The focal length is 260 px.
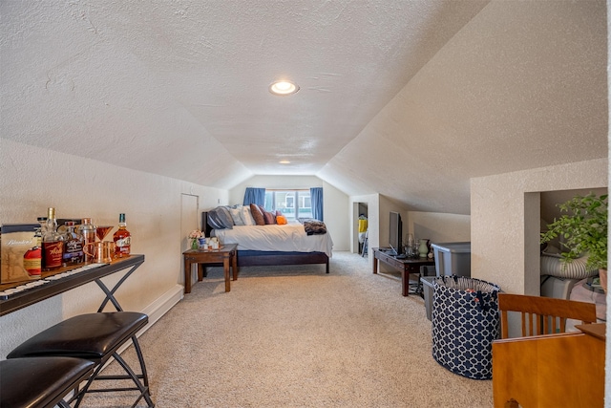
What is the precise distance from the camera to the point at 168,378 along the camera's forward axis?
1.83 meters

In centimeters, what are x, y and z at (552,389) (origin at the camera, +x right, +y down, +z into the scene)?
(87, 65, 91)

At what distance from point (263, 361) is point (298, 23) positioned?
224 centimetres

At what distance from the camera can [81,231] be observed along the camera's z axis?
1536 millimetres

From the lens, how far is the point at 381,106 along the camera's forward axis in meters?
2.09

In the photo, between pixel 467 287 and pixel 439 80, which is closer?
pixel 439 80

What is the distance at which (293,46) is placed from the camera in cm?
127

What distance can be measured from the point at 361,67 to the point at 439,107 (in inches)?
25.3

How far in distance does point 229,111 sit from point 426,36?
1.50 meters

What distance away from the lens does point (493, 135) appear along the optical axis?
171cm

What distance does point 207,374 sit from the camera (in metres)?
1.89

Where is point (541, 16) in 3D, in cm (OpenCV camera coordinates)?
(87, -69, 96)

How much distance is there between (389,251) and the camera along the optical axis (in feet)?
14.2

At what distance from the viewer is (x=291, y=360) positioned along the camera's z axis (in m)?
2.07

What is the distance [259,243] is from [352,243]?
3010 mm

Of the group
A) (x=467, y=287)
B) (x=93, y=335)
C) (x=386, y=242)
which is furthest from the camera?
(x=386, y=242)

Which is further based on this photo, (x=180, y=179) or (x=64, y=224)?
(x=180, y=179)

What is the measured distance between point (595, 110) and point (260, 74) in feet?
5.54

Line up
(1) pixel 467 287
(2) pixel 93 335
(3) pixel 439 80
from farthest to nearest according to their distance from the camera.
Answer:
(1) pixel 467 287 → (3) pixel 439 80 → (2) pixel 93 335

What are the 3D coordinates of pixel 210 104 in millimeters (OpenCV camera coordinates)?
(-722, -755, 1978)

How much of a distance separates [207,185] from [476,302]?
4512 mm

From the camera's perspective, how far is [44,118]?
4.42 feet
